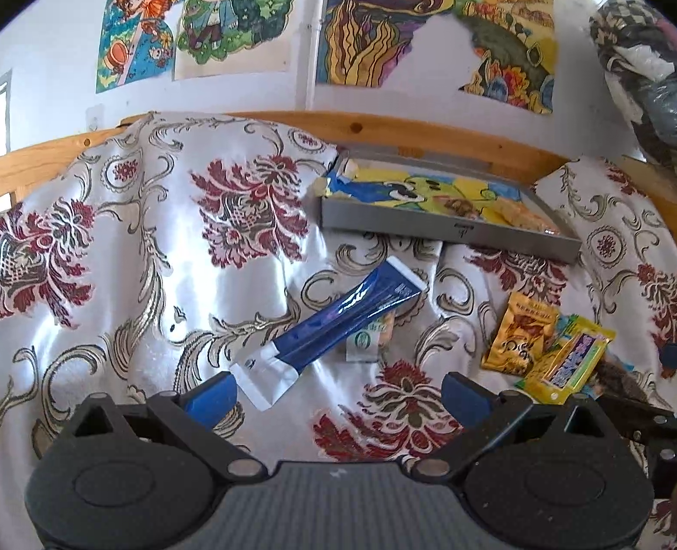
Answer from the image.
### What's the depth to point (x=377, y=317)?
0.259 metres

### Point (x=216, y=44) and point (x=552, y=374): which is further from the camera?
point (x=216, y=44)

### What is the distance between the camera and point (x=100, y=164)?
0.302 metres

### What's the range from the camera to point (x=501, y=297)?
0.321 metres

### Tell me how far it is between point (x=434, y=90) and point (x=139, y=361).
0.667 metres

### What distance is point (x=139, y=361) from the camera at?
0.172 metres

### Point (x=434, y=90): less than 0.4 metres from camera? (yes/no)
no

